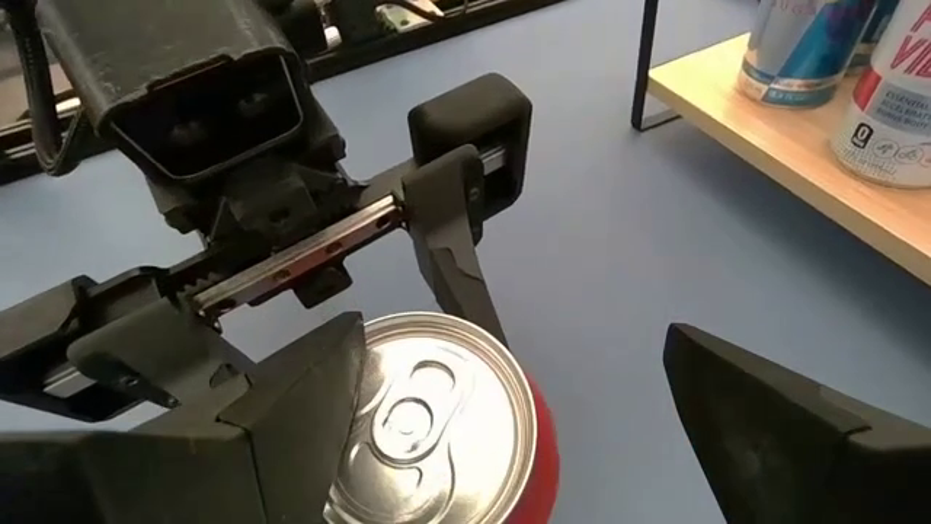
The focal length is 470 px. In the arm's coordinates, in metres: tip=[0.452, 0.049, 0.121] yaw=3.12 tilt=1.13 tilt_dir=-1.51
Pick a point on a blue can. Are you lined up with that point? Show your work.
Blue can: at (806, 34)
Where the gripper would land if lowered straight down: (544, 503)
Offset right in the picture: about 0.159 m
Offset up in the picture: about 0.189 m
Picture right, in the arm's axes = (cos(yaw), sin(yaw)) = (cos(3.12), sin(3.12)) = (-1.000, 0.022)
Picture up, in the arm's axes = (-sin(yaw), cos(yaw)) = (-0.022, -1.000)
Move = offset right * picture right + offset up * picture up = 0.159 * (-1.000, 0.022) + 0.189 * (-0.022, -1.000) = (-0.163, -0.186) m
Goal = tip + move = (0.452, 0.049) + (-0.163, -0.186) = (0.289, -0.137) m
Distance to move = sqrt((-0.163)^2 + (-0.186)^2) = 0.247 m
Lined up (within 0.02 m)? 0.247 >= 0.02, so no
